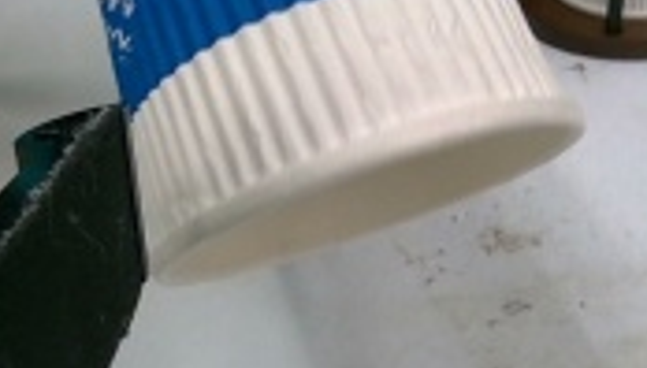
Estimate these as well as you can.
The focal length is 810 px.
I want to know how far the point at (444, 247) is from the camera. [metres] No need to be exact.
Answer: 0.28 m
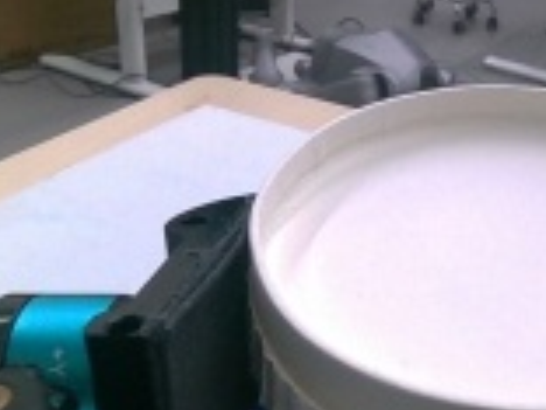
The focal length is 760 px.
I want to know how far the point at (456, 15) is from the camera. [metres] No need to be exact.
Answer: 3.30 m
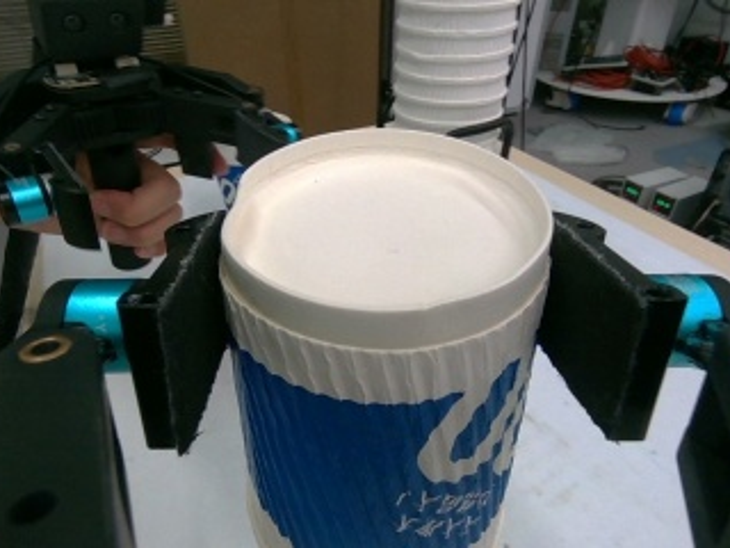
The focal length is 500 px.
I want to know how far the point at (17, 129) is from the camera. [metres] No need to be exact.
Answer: 0.19 m
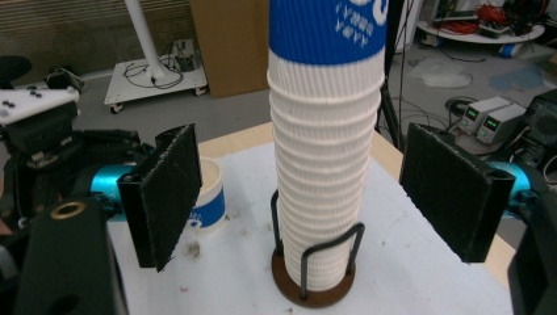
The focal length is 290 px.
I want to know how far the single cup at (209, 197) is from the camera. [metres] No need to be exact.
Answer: 0.37 m
